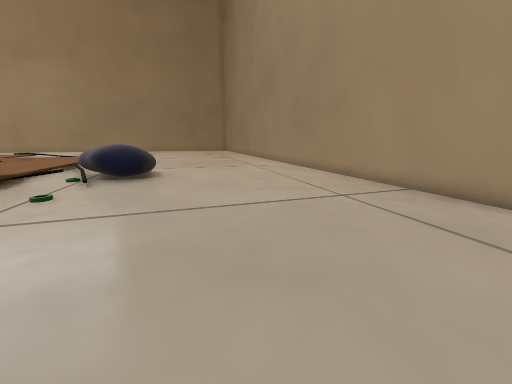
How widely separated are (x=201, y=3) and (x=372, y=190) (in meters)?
2.92

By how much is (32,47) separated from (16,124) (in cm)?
75.3

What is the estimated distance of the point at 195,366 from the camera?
10.4cm

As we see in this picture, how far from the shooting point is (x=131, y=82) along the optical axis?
228.3 cm

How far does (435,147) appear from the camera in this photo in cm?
45.0

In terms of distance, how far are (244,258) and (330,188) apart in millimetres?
372

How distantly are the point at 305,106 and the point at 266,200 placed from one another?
2.207ft

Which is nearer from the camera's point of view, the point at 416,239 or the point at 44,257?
the point at 44,257

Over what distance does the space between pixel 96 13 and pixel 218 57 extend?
122.5 cm

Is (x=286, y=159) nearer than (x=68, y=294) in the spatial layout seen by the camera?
No

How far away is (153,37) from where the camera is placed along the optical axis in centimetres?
225.6

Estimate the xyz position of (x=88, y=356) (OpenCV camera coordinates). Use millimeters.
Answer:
(-88, 86, 109)

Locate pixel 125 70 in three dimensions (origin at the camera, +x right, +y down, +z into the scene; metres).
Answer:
(-1.406, -1.309, 2.243)

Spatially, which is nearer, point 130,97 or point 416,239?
point 416,239

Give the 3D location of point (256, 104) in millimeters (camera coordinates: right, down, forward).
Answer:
(4, -637, 1515)

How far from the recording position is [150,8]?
7.197 ft

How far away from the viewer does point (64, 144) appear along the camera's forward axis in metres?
2.22

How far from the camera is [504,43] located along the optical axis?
34.4 centimetres

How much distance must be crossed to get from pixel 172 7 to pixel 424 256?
10.144 ft

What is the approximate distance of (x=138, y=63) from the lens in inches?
89.18

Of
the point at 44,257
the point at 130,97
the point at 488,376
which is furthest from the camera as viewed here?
the point at 130,97

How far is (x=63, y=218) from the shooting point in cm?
30.5

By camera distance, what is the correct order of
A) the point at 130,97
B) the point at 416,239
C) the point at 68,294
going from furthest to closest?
the point at 130,97
the point at 416,239
the point at 68,294
